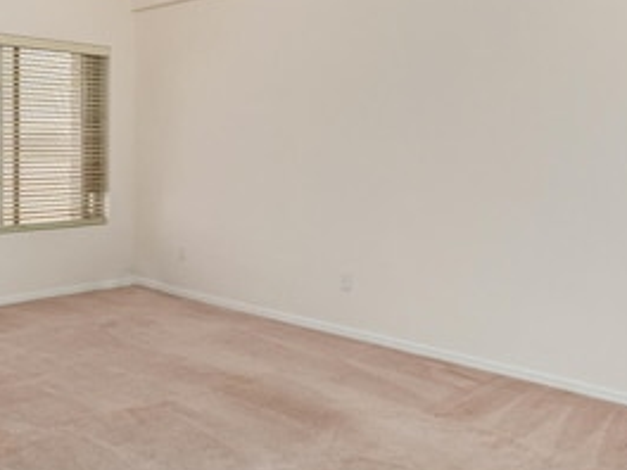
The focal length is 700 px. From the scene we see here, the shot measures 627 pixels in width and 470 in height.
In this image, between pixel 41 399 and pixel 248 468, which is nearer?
pixel 248 468

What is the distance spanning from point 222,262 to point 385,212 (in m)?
1.58

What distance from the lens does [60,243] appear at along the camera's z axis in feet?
18.6

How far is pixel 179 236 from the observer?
5.79 m

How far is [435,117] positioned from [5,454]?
2.86m

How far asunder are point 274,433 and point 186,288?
2765mm

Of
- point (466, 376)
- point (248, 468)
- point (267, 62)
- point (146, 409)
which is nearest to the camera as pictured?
point (248, 468)

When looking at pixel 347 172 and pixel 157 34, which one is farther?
pixel 157 34

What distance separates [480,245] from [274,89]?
1855 mm

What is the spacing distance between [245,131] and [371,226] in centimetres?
129

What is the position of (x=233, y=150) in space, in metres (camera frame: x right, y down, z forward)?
(-0.62, -0.66, 5.29)

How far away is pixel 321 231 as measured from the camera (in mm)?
4843

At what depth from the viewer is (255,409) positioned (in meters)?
3.47

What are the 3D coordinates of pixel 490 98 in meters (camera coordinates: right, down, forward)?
(0.97, -0.78, 3.97)

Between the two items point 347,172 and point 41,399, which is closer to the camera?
point 41,399

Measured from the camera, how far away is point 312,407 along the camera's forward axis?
354 centimetres

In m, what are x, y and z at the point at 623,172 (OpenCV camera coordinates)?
(1.50, -0.33, 3.59)

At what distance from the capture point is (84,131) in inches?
229

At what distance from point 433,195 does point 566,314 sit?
37.7 inches

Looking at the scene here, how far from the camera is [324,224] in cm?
482

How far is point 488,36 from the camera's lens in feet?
12.9

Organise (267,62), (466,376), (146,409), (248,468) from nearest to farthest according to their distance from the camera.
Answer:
(248,468)
(146,409)
(466,376)
(267,62)

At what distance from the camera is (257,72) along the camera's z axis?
16.6 ft
